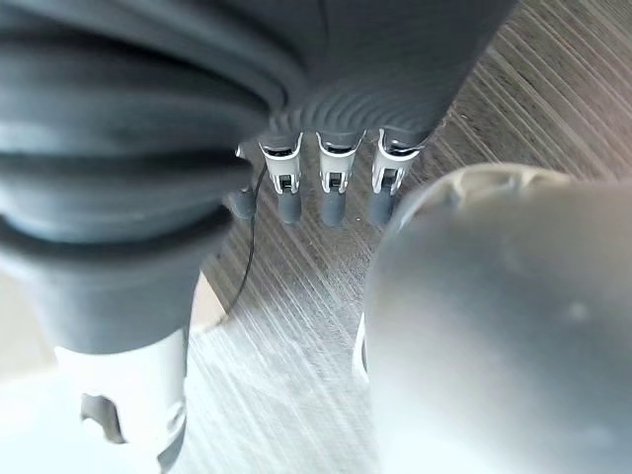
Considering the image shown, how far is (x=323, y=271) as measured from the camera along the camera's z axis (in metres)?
0.597

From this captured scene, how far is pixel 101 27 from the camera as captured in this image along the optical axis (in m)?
0.034

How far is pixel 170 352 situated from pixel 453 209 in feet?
0.510

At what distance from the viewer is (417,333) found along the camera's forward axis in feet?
0.488

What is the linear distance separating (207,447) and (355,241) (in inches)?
23.26

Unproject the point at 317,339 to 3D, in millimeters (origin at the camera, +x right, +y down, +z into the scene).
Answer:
(32, 168, 614)

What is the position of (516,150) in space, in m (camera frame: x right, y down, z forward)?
(0.364, -0.175, 0.528)

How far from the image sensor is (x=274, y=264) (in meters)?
0.626

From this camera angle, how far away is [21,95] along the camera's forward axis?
36 mm

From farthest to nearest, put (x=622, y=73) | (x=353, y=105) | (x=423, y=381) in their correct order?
1. (x=622, y=73)
2. (x=423, y=381)
3. (x=353, y=105)

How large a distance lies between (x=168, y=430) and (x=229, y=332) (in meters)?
0.623

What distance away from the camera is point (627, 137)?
0.477 meters

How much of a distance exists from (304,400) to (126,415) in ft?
2.065

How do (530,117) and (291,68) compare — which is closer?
(291,68)

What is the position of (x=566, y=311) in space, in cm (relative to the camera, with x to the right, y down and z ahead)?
(10.5, 2.3, 12.3)

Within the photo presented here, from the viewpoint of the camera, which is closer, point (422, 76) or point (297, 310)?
point (422, 76)

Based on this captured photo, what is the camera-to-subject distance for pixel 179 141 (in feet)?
0.157

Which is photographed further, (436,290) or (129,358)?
(436,290)

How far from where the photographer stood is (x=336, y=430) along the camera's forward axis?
62.1cm

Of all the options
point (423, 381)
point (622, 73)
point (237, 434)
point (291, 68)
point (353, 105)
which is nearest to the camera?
point (291, 68)

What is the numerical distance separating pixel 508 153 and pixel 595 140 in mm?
124

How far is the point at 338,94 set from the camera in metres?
0.072

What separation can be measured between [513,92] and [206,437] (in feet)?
3.037
